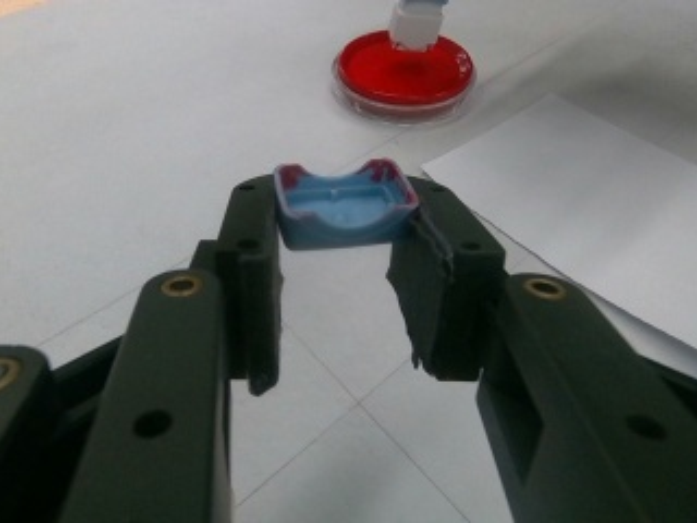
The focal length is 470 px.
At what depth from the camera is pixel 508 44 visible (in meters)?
0.315

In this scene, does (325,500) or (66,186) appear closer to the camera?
(325,500)

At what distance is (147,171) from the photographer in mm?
227

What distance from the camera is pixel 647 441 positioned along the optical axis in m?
0.051

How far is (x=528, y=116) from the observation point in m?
0.266

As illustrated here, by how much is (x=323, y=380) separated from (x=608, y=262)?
128 millimetres

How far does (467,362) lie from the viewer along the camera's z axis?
0.088 metres

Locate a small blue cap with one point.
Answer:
[345, 208]

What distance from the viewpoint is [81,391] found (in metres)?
0.065

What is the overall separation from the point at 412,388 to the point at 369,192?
0.324 ft

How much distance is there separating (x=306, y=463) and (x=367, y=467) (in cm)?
1.9

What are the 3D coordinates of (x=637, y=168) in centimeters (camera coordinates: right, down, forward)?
(13.9, -4.5, 24.1)

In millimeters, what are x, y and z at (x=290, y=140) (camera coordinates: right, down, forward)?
(-31, -63, 247)

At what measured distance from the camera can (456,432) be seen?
0.156 metres

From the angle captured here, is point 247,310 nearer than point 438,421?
Yes

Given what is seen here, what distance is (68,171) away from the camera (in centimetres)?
22.5

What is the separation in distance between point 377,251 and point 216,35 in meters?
0.212

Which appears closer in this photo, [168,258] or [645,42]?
[168,258]
